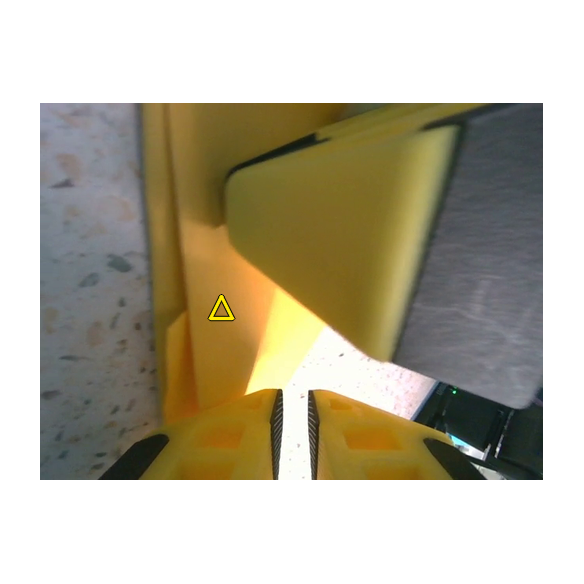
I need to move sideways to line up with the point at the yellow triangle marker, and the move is 0.019 m to the left.
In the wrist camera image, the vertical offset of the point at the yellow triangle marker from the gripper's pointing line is 0.033 m up.
